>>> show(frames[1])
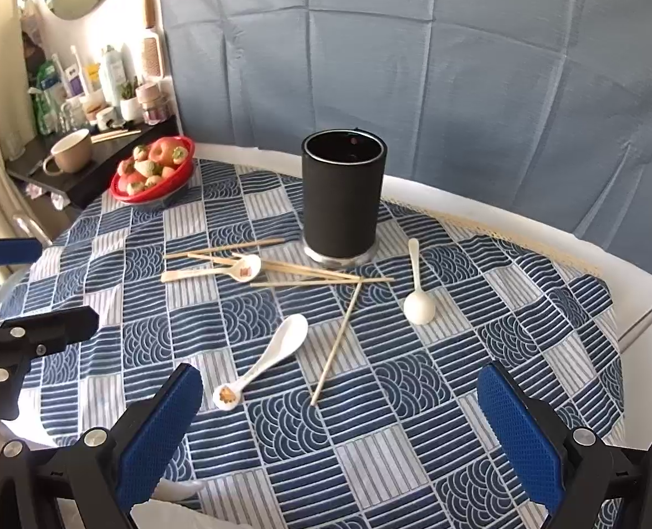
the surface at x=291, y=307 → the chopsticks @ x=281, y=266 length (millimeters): 73
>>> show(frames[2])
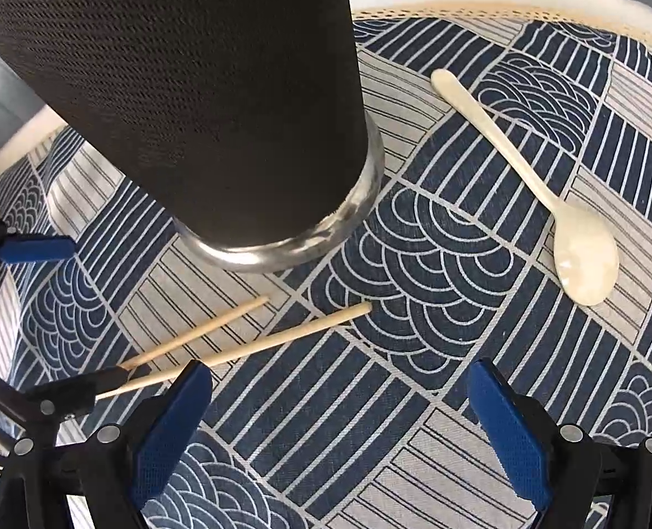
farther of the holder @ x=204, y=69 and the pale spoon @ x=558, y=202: pale spoon
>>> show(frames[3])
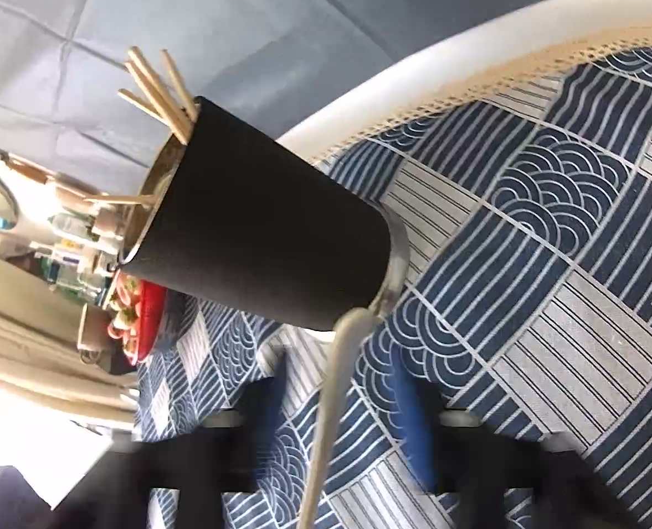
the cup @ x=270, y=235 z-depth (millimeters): 168
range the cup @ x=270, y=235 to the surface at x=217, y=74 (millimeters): 263
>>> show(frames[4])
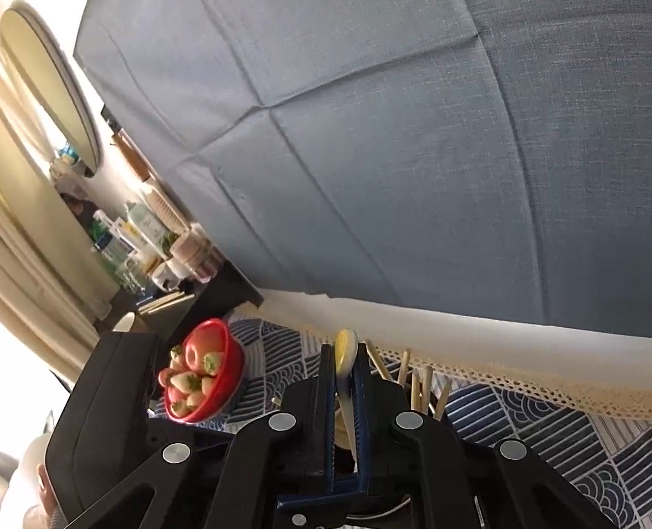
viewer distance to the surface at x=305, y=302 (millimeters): 596
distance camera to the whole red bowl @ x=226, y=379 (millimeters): 443
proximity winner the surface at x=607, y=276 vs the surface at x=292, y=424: surface at x=292, y=424
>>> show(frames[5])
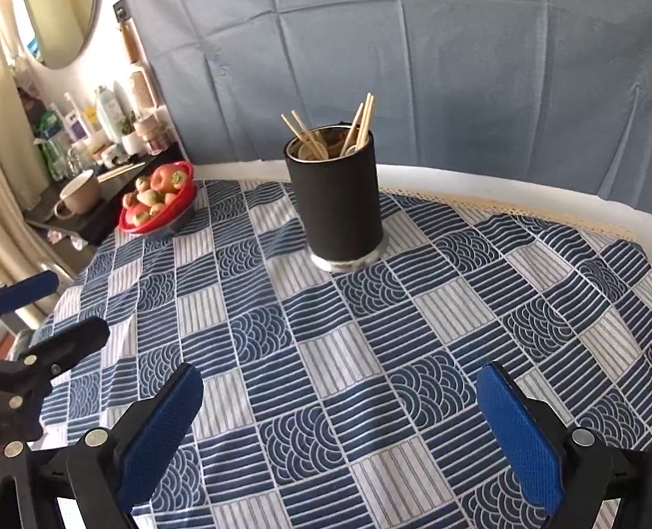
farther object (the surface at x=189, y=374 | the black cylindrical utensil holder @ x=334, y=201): black cylindrical utensil holder @ x=334, y=201
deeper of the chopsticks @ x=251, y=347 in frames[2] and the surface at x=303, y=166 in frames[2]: chopsticks @ x=251, y=347 in frames[2]
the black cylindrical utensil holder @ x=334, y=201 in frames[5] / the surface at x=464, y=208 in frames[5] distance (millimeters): 238
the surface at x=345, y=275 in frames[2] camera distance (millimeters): 149
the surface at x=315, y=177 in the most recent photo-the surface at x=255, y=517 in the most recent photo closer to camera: surface at x=255, y=517 in the most recent photo
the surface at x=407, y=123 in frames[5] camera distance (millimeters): 528
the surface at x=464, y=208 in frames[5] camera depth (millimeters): 502
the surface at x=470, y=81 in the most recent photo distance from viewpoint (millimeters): 426
